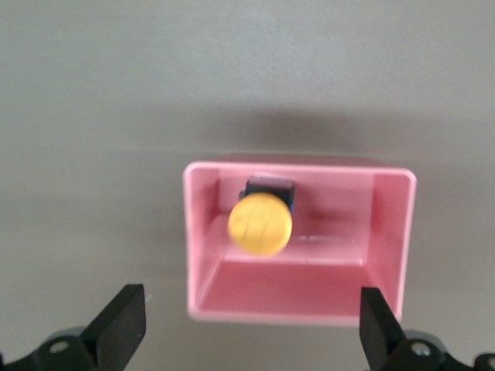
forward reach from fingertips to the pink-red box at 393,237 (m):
0.090
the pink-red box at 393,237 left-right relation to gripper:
right
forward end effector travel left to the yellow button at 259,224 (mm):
61
